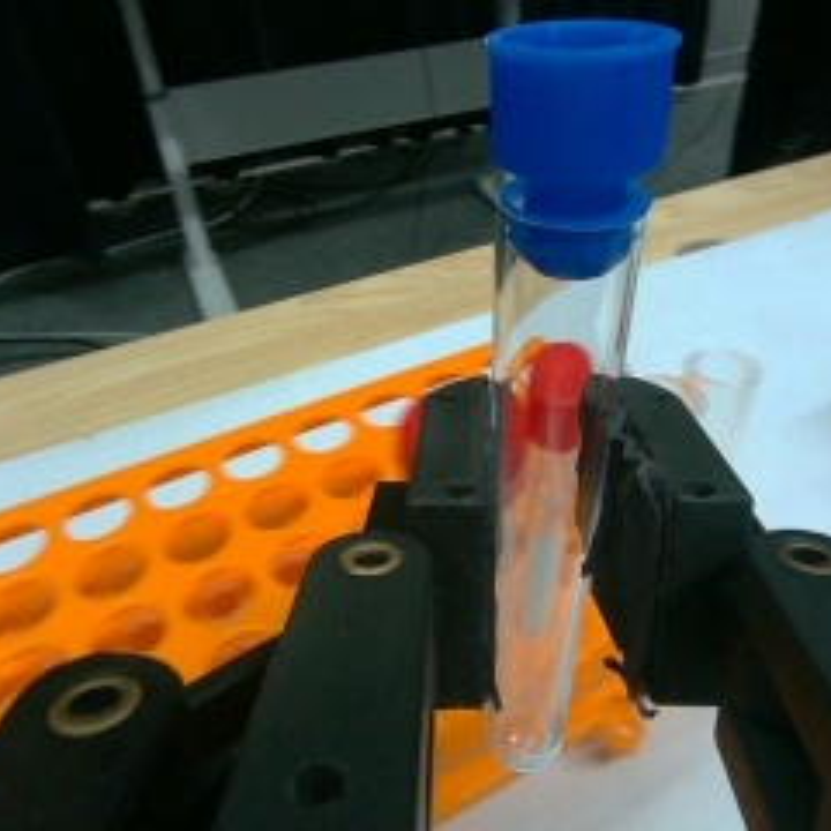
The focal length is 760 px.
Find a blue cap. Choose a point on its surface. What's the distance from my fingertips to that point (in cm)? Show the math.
Where the fingertips would meet: at (538, 466), depth: about 11.4 cm
Blue cap: at (579, 70), depth: about 5.5 cm
Ahead = object depth - fingertip depth = 5.5 - 11.4 = -5.9 cm
Right of the fingertips: about -0.2 cm
Down from the fingertips: about -3.3 cm
Total distance = sqrt(ahead^2 + right^2 + down^2) = sqrt((-5.9)^2 + (-0.2)^2 + (-3.3)^2) = 6.8 cm
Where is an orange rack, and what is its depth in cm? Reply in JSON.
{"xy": [147, 562], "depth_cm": 19.8}
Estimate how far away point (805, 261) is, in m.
0.406
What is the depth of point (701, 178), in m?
2.003
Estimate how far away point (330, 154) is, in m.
2.135
